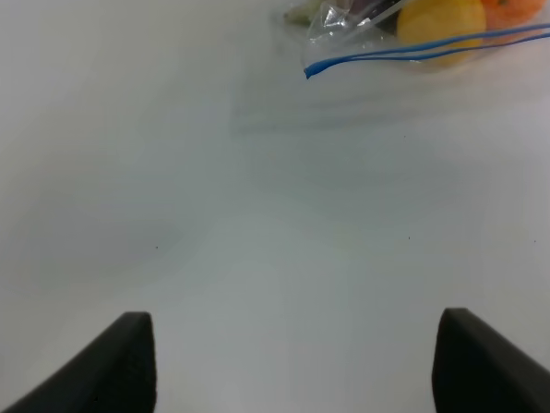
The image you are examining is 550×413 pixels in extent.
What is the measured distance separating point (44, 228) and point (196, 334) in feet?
0.495

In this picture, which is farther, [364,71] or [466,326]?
[364,71]

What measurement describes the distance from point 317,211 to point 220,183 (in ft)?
0.274

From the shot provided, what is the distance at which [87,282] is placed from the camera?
0.405m

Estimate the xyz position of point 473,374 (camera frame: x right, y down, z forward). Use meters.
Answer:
(0.036, 0.030, 0.101)

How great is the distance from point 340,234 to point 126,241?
0.533ft

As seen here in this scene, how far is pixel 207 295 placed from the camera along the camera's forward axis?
1.304 feet

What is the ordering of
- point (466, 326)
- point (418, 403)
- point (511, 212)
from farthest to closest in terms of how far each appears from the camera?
point (511, 212)
point (418, 403)
point (466, 326)

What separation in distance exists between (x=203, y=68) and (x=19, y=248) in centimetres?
23.1

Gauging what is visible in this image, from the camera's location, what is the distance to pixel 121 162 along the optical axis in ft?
1.546

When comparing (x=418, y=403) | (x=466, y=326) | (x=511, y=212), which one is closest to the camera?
(x=466, y=326)

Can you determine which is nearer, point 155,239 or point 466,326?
point 466,326

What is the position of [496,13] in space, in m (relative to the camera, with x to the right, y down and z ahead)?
(0.187, -0.163, 0.478)

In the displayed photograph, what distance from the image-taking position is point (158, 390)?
35.8 cm

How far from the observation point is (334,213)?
1.437ft

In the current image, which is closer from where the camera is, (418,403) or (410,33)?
(418,403)

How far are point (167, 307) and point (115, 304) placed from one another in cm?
3.6

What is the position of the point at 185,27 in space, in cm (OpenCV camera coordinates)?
(-8.9, -18.0, 57.0)

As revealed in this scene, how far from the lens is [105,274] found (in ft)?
1.341

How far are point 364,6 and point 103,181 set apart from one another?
27.7 centimetres

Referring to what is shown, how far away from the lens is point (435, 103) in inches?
19.78

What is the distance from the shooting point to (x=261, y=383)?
36.0 cm

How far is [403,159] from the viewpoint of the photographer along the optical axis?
0.468 m
